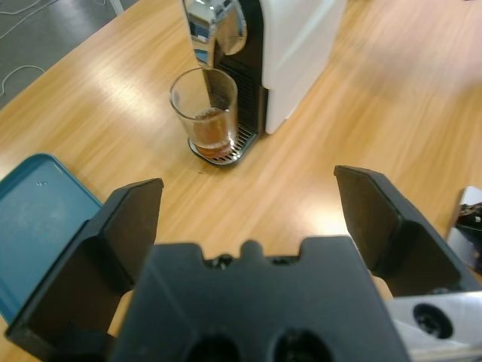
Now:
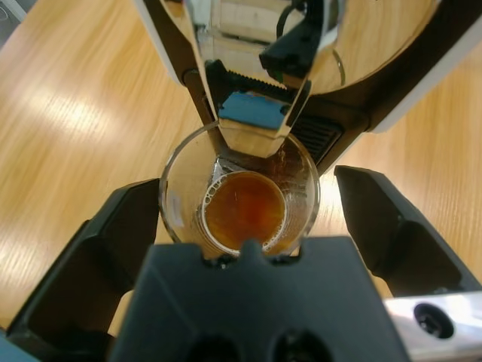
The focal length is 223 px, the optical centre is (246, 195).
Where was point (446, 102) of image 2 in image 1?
[367, 117]
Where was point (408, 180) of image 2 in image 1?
[322, 153]
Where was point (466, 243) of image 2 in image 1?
hidden
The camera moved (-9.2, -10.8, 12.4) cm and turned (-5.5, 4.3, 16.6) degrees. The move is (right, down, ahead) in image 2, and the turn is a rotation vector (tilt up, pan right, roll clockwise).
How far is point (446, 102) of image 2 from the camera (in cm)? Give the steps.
In image 1: (367, 117)
Lens distortion: small
With the camera's turn undone = (367, 117) rotated by (5.5, -4.3, -16.6) degrees = (321, 66)
Shift in x = 321 - 446 = -125 px
Pixels from centre = 321 - 246 = 75 px
Depth = (focal length × move right - pixels from centre × move ahead) / shift = (223 × (-9.2) - 75 × 12.4) / (-125) = (-2051.6 - 930) / (-125) = -2981.6 / (-125) = 23.9 cm
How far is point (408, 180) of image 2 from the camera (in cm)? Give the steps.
In image 1: (322, 153)
Lens distortion: small
With the camera's turn undone = (322, 153) rotated by (5.5, -4.3, -16.6) degrees = (288, 114)
Shift in x = 288 - 408 = -120 px
Pixels from centre = 288 - 246 = 42 px
Depth = (focal length × move right - pixels from centre × move ahead) / shift = (223 × (-9.2) - 42 × 12.4) / (-120) = (-2051.6 - 520.8) / (-120) = -2572.4 / (-120) = 21.4 cm
